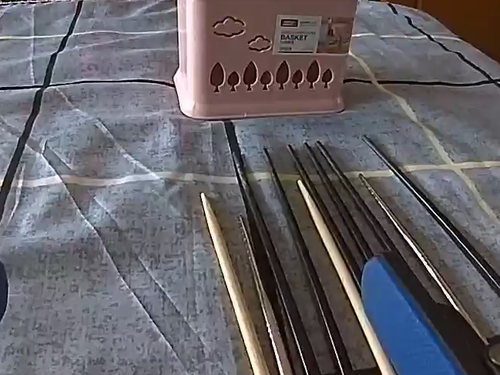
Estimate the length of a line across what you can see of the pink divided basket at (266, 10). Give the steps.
Actual span ≈ 14.5 cm
Opposite edges: (178, 26), (352, 28)
Span in pixels = √((352 - 178)² + (28 - 26)²) = 174 px
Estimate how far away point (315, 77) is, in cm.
39.7
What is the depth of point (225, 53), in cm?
37.5
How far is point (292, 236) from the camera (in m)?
0.27
